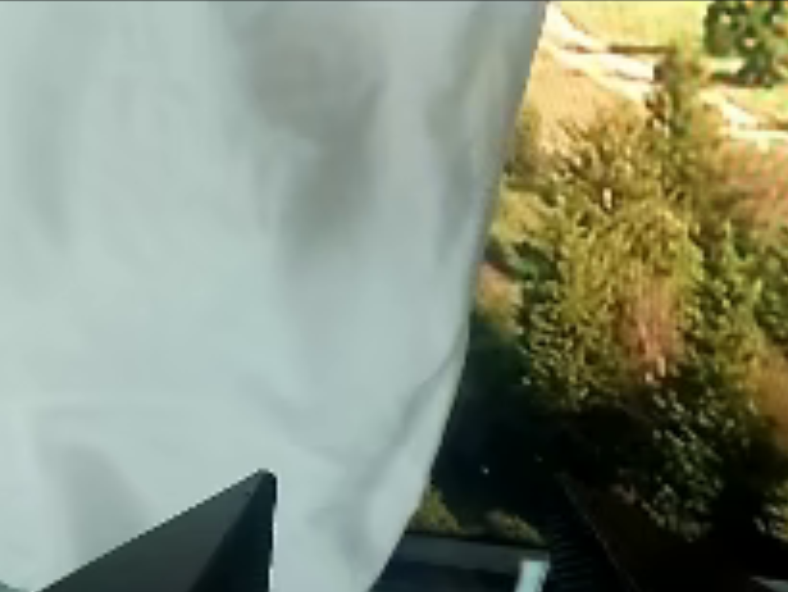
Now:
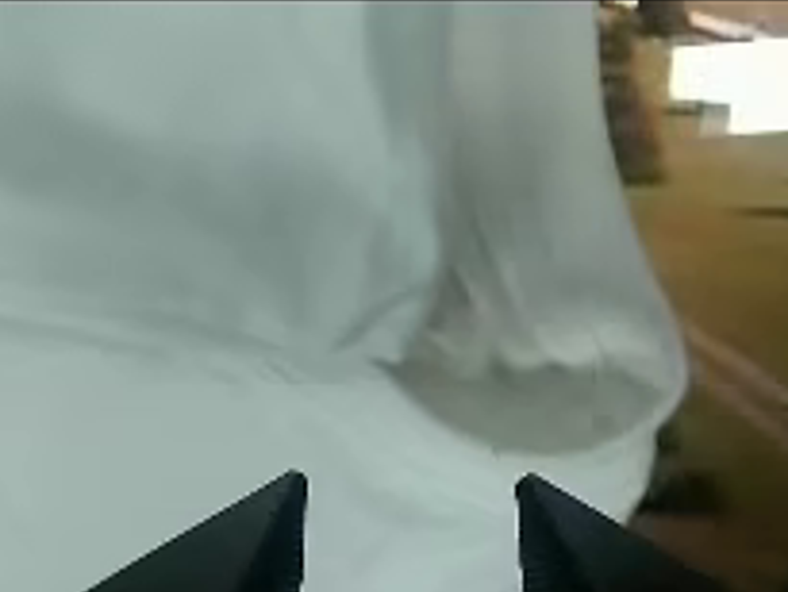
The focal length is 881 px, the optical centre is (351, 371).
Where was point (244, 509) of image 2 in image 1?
on the gripper
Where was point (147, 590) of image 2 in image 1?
on the gripper
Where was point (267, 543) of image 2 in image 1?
on the gripper
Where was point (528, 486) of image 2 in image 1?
on the gripper
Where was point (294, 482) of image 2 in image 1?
on the gripper
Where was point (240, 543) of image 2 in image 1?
on the gripper
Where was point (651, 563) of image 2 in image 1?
on the gripper
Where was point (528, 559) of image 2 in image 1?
on the gripper
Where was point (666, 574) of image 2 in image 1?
on the gripper
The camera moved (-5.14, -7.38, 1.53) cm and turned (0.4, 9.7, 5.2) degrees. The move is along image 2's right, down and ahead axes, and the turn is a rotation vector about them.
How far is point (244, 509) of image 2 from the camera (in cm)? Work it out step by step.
In image 1: it moves with the camera, so can't triangulate
Depth by eye ≈ 14.3 cm
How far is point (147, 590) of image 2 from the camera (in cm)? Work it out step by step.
In image 1: it moves with the camera, so can't triangulate
Depth by eye ≈ 11.2 cm
